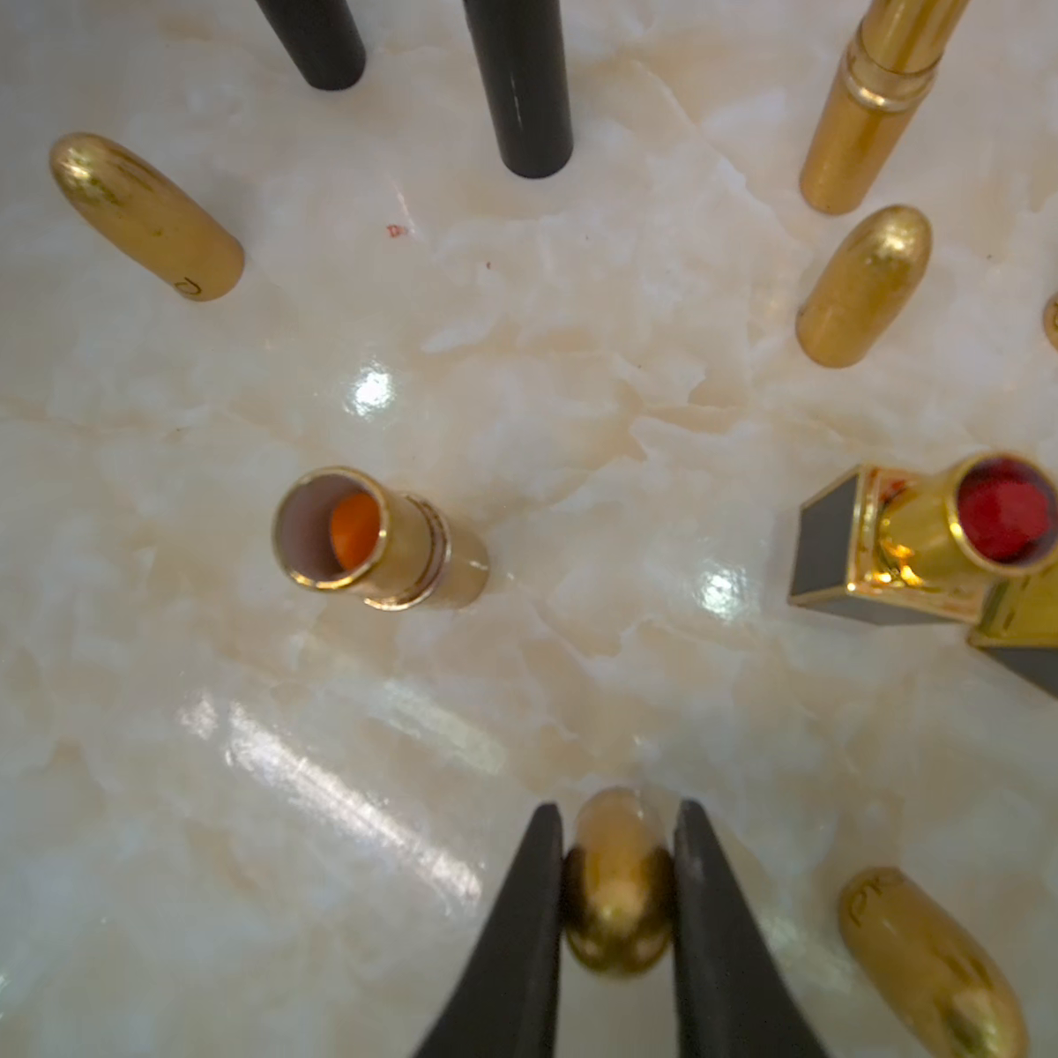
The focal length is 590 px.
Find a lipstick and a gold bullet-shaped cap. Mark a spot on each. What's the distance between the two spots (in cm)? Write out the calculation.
Lipstick: pixel (886, 75), depth ≈ 11.8 cm
Gold bullet-shaped cap: pixel (116, 189), depth ≈ 12.3 cm
Offset across the image ≈ 15.9 cm
Depth offset = 12.3 - 11.8 = 0.5 cm
Total distance = sqrt(offset across the image^2 + depth offset^2) = sqrt(15.9^2 + 0.5^2) = 15.9 cm
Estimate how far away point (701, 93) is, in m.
0.163
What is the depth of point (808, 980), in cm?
12.2
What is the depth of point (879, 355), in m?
0.148
